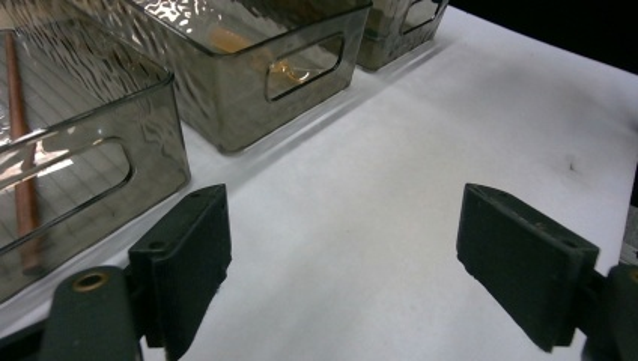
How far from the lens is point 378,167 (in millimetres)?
244

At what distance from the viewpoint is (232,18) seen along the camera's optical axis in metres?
0.369

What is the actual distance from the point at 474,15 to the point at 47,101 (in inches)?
21.69

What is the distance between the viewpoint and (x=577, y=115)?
0.340 meters

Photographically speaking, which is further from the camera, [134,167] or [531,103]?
[531,103]

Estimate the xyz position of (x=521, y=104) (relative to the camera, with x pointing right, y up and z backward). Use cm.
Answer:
(21.4, 7.9, -33.9)

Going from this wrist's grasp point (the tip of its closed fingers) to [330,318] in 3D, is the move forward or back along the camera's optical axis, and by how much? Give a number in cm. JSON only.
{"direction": "forward", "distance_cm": 5.3}

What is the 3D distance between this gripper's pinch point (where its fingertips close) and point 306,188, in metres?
0.109

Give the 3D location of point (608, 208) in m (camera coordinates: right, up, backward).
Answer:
(0.225, -0.022, -0.250)

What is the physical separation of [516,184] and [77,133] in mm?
282

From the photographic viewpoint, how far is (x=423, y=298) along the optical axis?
0.179 meters

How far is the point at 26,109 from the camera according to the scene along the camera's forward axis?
23.0cm

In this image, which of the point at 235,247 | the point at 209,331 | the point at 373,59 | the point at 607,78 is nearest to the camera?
the point at 209,331

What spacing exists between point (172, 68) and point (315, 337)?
183 mm

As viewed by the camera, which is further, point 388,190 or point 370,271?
point 388,190

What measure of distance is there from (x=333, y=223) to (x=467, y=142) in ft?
0.503

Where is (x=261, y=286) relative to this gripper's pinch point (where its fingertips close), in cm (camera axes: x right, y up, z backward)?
(-4.0, -4.9, -5.8)

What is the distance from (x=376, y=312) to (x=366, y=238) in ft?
0.148

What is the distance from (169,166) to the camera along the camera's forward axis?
7.25 inches

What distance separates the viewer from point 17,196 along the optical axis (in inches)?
7.06

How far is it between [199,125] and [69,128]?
0.343 ft

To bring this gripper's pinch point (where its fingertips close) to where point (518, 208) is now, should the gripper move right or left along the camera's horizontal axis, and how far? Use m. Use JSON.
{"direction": "right", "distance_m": 0.039}

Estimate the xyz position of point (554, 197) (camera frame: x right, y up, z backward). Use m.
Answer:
(0.183, -0.014, -0.249)

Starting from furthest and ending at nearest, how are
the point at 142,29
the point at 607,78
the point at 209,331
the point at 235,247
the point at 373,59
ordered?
the point at 607,78 > the point at 373,59 > the point at 142,29 > the point at 235,247 > the point at 209,331

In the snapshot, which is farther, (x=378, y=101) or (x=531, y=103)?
(x=531, y=103)

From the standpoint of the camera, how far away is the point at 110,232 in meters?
0.175

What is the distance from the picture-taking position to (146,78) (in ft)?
0.572
